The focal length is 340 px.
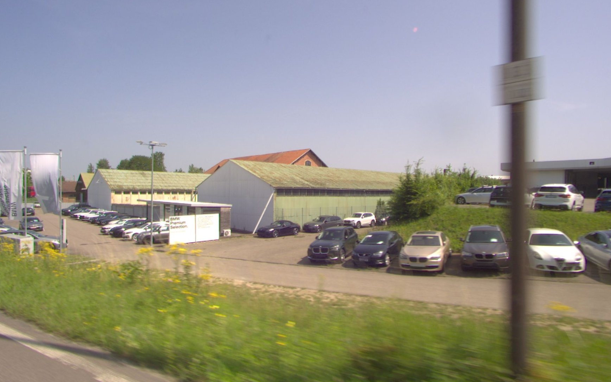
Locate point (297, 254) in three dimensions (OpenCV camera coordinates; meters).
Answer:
(-0.50, 3.66, 20.52)

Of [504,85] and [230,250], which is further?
[230,250]

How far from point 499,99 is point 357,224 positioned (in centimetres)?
3518

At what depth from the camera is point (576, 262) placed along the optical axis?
43.0 feet

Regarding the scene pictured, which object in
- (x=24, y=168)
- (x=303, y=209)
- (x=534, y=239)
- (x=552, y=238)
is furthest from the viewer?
(x=303, y=209)

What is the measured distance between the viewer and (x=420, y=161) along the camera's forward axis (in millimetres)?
25691

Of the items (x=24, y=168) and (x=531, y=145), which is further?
(x=24, y=168)

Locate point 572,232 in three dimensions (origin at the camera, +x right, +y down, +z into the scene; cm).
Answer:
(1350, 204, 1770)

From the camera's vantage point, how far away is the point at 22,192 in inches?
710

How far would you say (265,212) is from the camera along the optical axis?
115 ft

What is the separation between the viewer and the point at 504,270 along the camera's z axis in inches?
577

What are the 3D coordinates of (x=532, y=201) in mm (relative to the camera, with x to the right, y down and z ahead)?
(1358, 60, 2097)

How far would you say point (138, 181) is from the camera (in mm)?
63403

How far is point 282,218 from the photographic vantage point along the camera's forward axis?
34.5 m

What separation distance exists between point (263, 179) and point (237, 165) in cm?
535

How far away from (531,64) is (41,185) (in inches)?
935

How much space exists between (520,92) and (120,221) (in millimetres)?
38182

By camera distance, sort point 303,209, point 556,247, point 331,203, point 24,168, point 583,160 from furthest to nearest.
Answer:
point 583,160 → point 331,203 → point 303,209 → point 24,168 → point 556,247

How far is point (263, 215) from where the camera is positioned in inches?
1387

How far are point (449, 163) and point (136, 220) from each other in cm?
3256

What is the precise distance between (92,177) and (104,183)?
30.7 feet

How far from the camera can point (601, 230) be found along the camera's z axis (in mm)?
14469
